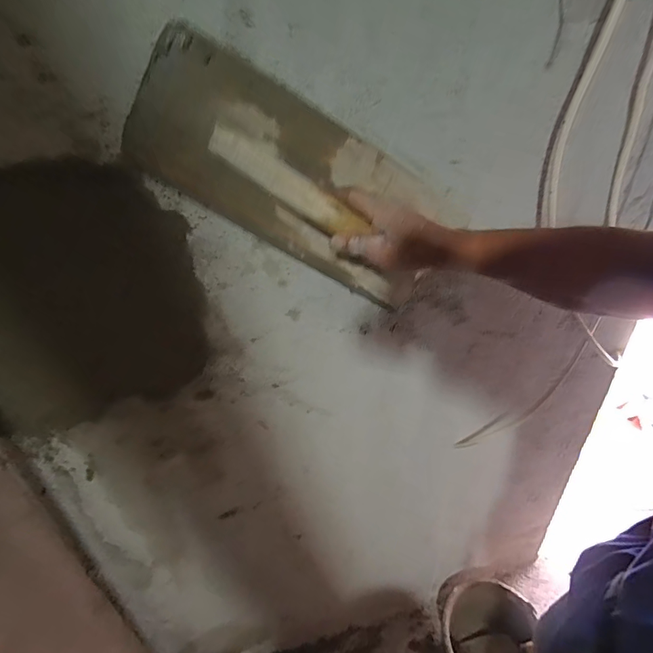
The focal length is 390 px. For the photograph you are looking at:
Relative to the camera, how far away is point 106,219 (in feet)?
1.412

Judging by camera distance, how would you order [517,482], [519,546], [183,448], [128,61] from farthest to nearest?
1. [519,546]
2. [517,482]
3. [183,448]
4. [128,61]

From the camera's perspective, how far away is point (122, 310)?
48.9 cm

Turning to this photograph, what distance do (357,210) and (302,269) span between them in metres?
0.124

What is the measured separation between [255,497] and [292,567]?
29.6cm

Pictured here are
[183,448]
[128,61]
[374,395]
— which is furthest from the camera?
[374,395]

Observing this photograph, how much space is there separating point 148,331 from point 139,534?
0.415 metres

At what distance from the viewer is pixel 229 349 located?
1.809ft

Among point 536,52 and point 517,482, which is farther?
point 517,482

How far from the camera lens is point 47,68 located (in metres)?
0.349

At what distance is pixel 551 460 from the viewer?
97.1 cm

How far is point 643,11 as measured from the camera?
470 millimetres

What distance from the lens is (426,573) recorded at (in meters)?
1.104

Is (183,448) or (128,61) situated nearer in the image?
(128,61)

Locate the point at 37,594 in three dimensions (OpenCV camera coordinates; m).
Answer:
(-0.453, 0.420, 0.616)

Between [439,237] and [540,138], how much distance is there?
24.1 centimetres

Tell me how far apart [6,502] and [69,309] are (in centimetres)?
30.0

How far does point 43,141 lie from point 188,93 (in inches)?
5.78

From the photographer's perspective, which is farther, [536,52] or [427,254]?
[536,52]

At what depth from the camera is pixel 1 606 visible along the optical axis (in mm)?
499

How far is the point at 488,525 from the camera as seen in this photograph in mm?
1075

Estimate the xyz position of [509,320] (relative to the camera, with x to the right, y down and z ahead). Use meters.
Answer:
(0.311, -0.010, 0.667)

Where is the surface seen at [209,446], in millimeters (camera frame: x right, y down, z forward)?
(-188, 194, 634)
